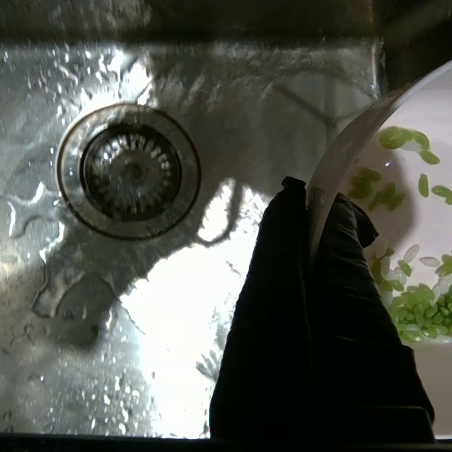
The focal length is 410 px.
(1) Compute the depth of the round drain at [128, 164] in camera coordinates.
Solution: Along the camera's viewing axis, the round drain at [128, 164] is 13.8 in out.
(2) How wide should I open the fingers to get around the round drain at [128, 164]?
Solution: The span of the round drain at [128, 164] from edge to edge is 4.5 in.
